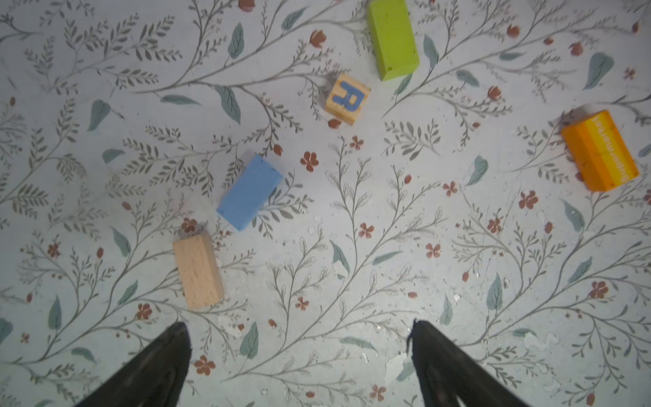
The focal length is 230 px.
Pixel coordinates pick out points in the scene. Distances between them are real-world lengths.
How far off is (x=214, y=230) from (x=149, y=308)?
0.096 m

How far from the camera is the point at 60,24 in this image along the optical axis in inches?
8.03

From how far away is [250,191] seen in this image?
20.2 centimetres

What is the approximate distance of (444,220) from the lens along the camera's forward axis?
0.225m

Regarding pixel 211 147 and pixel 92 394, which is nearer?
pixel 92 394

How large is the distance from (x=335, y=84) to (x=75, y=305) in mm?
317

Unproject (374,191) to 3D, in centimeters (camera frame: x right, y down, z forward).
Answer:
(4.3, -1.0, 22.2)

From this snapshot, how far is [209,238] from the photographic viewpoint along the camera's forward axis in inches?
8.35

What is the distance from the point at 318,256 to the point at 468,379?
0.159 meters

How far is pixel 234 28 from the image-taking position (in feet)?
0.698

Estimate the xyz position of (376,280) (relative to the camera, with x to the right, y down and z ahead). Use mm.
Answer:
(45, 67, 223)

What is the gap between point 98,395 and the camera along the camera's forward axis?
0.184 feet

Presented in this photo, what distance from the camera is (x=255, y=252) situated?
21.8cm

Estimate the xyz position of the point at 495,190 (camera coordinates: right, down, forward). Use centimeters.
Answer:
(15.1, -1.1, 22.7)

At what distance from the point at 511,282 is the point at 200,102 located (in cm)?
32.6

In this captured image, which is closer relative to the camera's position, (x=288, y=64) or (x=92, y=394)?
(x=92, y=394)

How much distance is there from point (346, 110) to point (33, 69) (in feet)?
1.009

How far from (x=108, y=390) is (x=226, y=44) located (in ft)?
0.805

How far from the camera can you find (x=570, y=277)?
23.1 cm

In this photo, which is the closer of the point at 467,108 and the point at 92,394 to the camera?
the point at 92,394

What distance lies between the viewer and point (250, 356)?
0.219 metres
